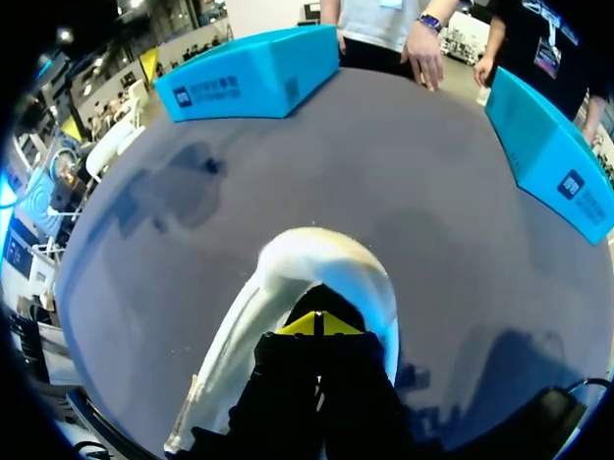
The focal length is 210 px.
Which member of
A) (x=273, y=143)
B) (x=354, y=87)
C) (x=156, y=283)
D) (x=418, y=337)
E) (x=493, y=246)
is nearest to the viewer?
(x=418, y=337)

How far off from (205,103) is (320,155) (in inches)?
11.61

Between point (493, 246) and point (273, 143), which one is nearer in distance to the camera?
point (493, 246)

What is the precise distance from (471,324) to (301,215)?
0.666 feet

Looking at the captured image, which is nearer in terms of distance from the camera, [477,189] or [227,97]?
[477,189]

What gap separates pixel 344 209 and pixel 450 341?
0.166 m

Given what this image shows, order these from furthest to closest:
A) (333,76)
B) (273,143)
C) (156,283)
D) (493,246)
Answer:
(333,76), (273,143), (156,283), (493,246)

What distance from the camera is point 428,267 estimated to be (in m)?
0.166

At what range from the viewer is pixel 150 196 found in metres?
0.276

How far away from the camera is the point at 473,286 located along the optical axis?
14.8 cm

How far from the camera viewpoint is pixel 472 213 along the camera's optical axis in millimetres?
185

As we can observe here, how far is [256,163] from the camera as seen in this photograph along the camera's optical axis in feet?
0.860

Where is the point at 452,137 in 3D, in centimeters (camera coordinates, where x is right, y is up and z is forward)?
(23.7, 15.8, 25.5)

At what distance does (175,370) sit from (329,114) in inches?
16.14

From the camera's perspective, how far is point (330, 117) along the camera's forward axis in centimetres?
30.0

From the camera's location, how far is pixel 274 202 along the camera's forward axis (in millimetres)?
224

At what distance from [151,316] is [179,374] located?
7.5 cm

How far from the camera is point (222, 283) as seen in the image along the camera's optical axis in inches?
7.31

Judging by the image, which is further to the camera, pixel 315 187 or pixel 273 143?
pixel 273 143

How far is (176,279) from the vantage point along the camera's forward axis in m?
0.194

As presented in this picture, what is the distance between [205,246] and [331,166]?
0.172m

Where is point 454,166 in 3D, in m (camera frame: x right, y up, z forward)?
(0.201, 0.090, 0.223)

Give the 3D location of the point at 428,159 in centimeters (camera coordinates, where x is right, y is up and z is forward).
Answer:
(16.2, 9.7, 23.2)
